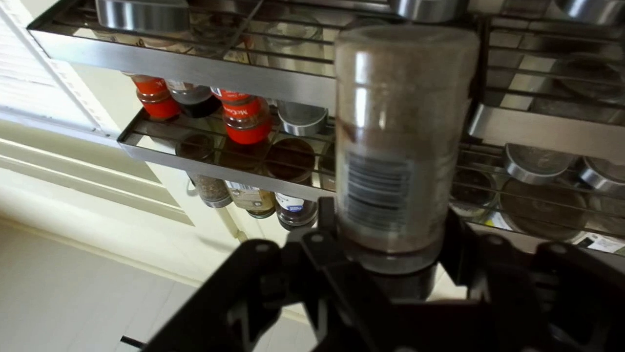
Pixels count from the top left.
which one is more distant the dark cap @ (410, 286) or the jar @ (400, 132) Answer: dark cap
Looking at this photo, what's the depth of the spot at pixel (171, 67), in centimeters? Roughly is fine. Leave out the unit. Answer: 24
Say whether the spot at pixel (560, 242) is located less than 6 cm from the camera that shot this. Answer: No
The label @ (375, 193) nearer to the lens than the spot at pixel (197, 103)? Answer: Yes
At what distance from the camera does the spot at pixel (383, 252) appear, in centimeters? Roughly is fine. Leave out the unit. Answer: 13
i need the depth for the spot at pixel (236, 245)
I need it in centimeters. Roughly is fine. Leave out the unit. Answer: 76
